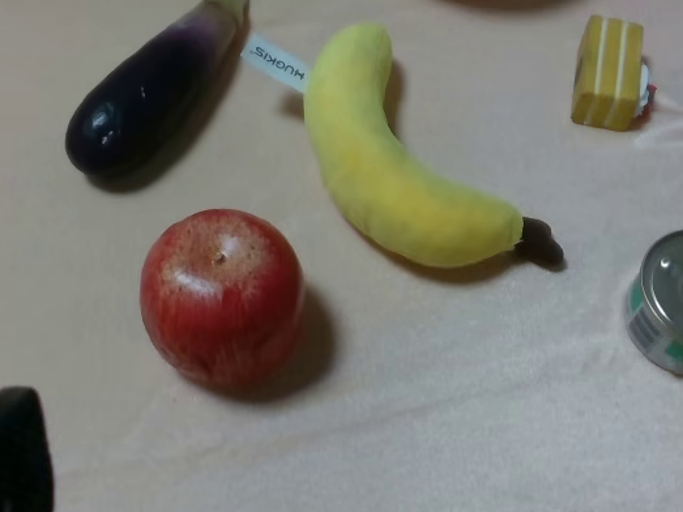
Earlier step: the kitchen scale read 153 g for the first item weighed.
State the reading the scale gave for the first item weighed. The scale read 153 g for the first item weighed.
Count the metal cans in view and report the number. There is one metal can in view.
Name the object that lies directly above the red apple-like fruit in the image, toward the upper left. A dark purple eggplant lies above the red fruit.
What's the distance from my viewpoint to the yellow plush banana at (x=385, y=180)? A rough figure will do. 388 mm.
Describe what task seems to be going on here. A robot or hand-held gripper seems to be positioned over assorted objects on a cloth-covered surface, possibly to pick one up.
Give the depth of point (x=320, y=285) relative to the camera. A rough figure will do. About 411 mm.
